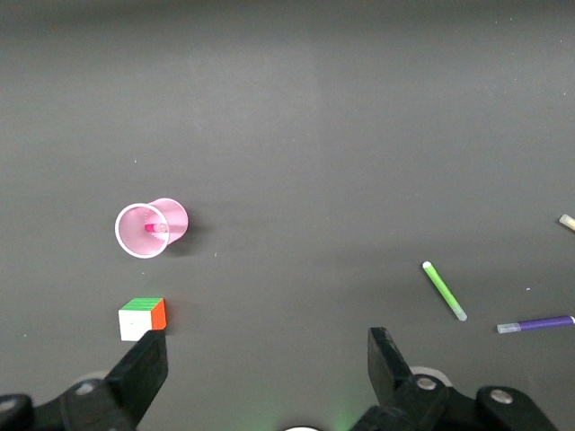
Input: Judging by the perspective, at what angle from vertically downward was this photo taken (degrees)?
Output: 11°
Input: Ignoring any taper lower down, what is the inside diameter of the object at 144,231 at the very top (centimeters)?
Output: 8.1 cm
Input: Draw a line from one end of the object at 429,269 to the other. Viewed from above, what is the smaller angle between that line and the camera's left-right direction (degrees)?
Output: 54°
